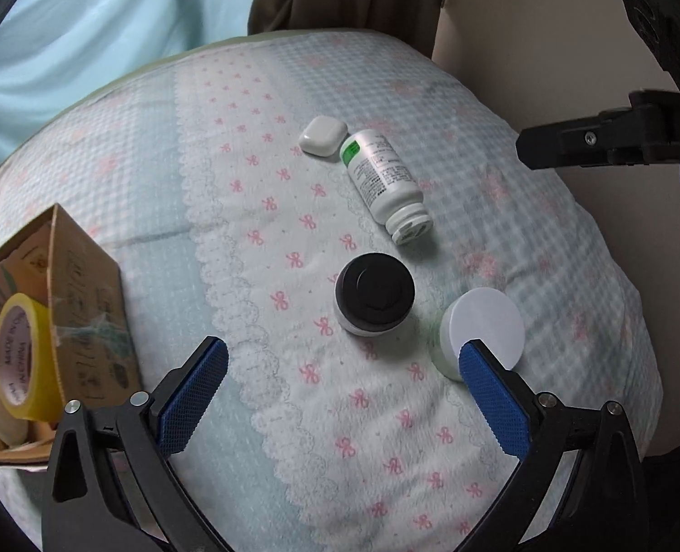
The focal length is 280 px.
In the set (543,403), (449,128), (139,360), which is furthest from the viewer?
(449,128)

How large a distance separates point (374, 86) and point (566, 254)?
354 millimetres

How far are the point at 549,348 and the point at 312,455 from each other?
0.23m

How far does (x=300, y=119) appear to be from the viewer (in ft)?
0.97

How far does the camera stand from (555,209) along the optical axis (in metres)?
0.28

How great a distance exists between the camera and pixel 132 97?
0.988 ft

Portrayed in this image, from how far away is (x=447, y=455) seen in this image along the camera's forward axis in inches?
6.70

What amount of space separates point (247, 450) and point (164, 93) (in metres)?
0.48

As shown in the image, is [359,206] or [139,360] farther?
[359,206]

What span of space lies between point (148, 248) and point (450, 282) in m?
0.28

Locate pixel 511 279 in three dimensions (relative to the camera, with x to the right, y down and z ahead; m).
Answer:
(0.167, 0.006, 0.237)

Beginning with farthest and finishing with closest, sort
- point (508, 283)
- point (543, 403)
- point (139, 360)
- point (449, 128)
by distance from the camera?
point (449, 128)
point (508, 283)
point (139, 360)
point (543, 403)

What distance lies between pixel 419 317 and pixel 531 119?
0.57 metres

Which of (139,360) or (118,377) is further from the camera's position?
(139,360)

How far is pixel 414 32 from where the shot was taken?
0.52 m

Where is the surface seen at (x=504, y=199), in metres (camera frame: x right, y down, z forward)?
(0.191, -0.087, 0.276)

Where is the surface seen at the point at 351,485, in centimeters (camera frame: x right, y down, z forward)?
(0.7, 15.0, 15.9)

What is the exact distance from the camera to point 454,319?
0.590 ft

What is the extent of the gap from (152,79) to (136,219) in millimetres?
341

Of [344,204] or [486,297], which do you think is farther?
[344,204]

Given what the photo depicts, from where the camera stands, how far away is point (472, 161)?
11.62 inches

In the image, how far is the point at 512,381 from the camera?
0.07m

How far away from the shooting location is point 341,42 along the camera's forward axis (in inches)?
15.78
